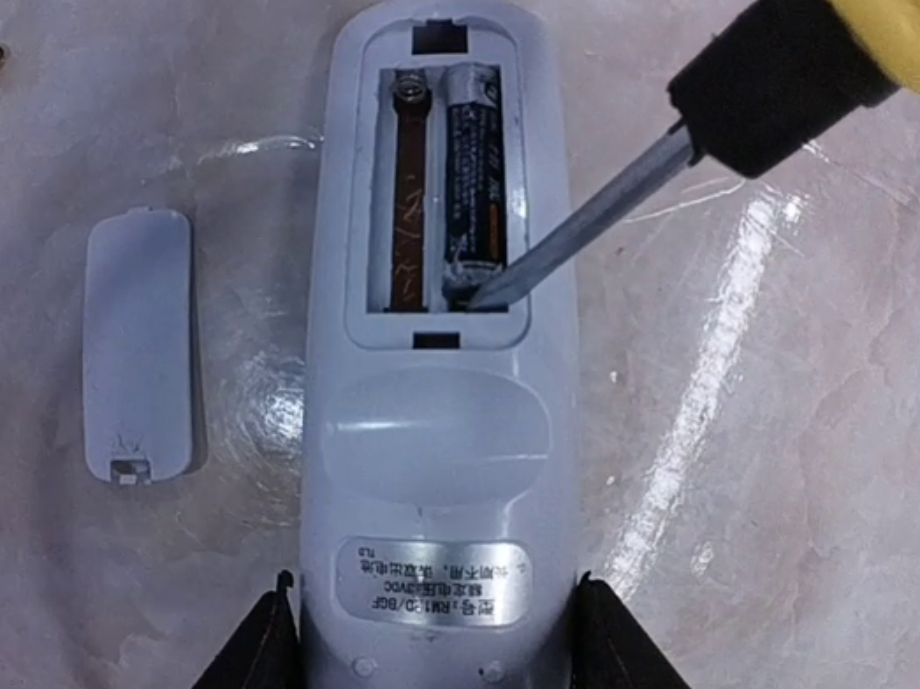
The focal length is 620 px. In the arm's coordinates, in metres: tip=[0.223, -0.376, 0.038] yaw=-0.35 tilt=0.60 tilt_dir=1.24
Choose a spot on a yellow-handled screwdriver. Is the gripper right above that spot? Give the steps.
Yellow-handled screwdriver: at (869, 9)
Spot straight below the gripper: (431, 615)
Error right in the picture ≈ 0.032 m
Error up in the picture ≈ 0.061 m
Picture right, in the arm's axes = (cos(yaw), sin(yaw)) = (cos(-0.35), sin(-0.35)) = (0.939, -0.343)
Picture up, in the arm's axes = (-sin(yaw), cos(yaw)) = (0.343, 0.939)
Move = error right * picture right + error up * picture up = 0.032 * (0.939, -0.343) + 0.061 * (0.343, 0.939) = (0.051, 0.046) m
Goal = tip + move = (0.223, -0.376) + (0.051, 0.046) = (0.274, -0.330) m
Distance to move = sqrt(0.051^2 + 0.046^2) = 0.069 m
Lined up (within 0.02 m)? 0.069 >= 0.02, so no
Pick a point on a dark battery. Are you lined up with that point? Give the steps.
Dark battery: at (475, 224)
Spot straight below the gripper: (431, 615)
Error right in the picture ≈ 0.008 m
Error up in the picture ≈ 0.063 m
Picture right, in the arm's axes = (cos(yaw), sin(yaw)) = (cos(-0.35), sin(-0.35)) = (0.939, -0.343)
Picture up, in the arm's axes = (-sin(yaw), cos(yaw)) = (0.343, 0.939)
Move = error right * picture right + error up * picture up = 0.008 * (0.939, -0.343) + 0.063 * (0.343, 0.939) = (0.029, 0.056) m
Goal = tip + move = (0.223, -0.376) + (0.029, 0.056) = (0.252, -0.320) m
Distance to move = sqrt(0.029^2 + 0.056^2) = 0.063 m
Lined up (within 0.02 m)? 0.063 >= 0.02, so no
